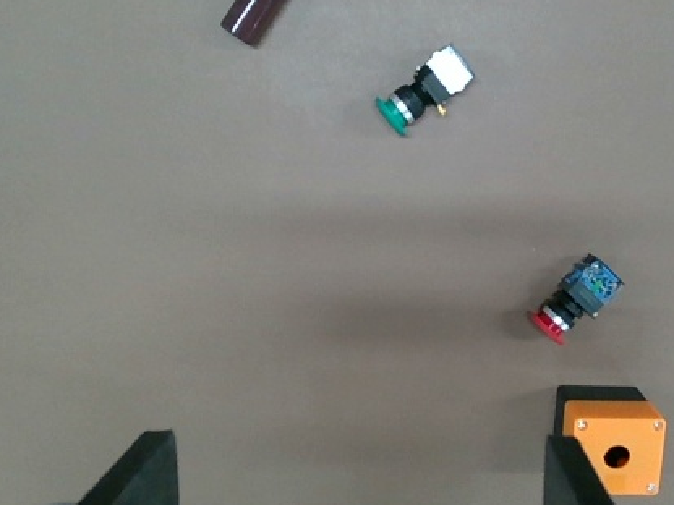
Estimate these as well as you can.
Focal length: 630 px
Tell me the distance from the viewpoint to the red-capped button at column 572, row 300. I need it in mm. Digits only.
527
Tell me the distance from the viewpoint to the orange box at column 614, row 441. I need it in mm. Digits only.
513
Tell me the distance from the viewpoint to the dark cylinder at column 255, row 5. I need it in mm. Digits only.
494
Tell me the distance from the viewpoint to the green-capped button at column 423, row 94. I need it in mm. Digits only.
497
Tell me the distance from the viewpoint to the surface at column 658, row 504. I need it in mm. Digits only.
585
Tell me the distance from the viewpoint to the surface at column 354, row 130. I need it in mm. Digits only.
531
